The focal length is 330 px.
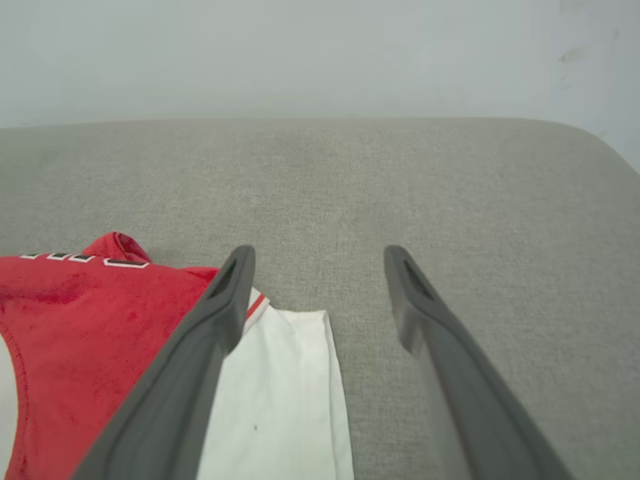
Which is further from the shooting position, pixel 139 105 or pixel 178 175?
pixel 139 105

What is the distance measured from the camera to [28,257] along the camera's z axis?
0.206 metres

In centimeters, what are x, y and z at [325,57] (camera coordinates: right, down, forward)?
(0.9, -30.9, 54.4)

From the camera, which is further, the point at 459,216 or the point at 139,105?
the point at 139,105

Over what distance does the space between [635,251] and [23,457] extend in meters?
0.444

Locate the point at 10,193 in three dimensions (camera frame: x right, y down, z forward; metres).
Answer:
(-0.341, -0.052, 0.339)

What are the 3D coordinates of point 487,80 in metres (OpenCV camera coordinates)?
(0.285, -0.272, 0.547)

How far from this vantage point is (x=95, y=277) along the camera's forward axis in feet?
0.658

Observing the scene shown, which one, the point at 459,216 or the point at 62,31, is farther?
the point at 62,31

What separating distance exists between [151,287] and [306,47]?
0.492 meters

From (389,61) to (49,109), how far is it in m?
0.706

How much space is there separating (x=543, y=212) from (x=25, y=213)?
49.7 cm

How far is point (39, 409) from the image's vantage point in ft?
0.564

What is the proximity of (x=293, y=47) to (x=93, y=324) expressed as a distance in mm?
518

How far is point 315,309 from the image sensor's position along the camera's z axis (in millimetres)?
229

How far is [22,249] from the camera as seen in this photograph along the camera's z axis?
27.8 cm

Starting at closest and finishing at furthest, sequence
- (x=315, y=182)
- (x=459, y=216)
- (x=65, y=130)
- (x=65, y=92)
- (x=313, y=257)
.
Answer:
(x=313, y=257), (x=459, y=216), (x=315, y=182), (x=65, y=130), (x=65, y=92)

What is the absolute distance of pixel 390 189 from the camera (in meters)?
0.312

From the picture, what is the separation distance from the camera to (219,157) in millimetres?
363

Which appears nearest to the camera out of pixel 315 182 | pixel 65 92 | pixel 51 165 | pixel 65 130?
pixel 315 182

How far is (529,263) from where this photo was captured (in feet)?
0.826

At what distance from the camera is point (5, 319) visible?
197 mm

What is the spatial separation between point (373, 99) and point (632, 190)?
0.402 metres
